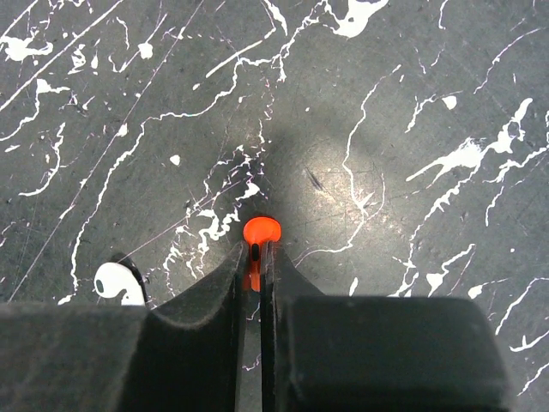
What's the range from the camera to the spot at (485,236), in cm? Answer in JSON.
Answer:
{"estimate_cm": 15.8}
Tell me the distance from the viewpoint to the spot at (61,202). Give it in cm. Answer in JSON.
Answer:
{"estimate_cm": 15.6}
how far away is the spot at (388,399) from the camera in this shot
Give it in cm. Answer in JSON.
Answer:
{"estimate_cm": 2.9}
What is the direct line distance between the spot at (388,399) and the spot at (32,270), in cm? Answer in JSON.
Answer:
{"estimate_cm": 18.3}
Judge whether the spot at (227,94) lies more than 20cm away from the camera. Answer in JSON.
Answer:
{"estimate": false}
